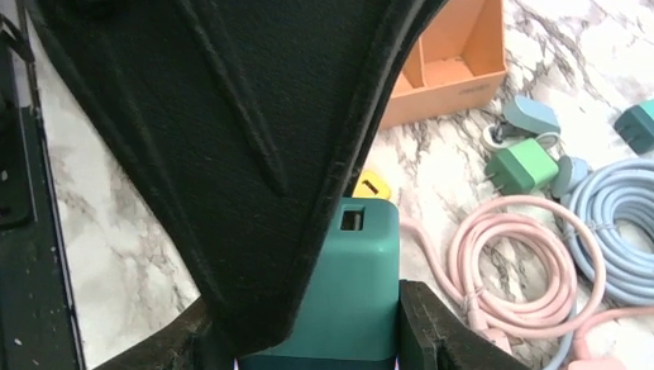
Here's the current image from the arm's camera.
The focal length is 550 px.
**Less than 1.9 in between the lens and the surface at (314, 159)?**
No.

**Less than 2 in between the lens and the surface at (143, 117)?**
No.

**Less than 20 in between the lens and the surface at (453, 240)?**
Yes.

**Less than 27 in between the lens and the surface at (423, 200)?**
Yes.

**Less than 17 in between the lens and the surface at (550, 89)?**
No.

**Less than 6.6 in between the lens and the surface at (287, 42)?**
Yes.

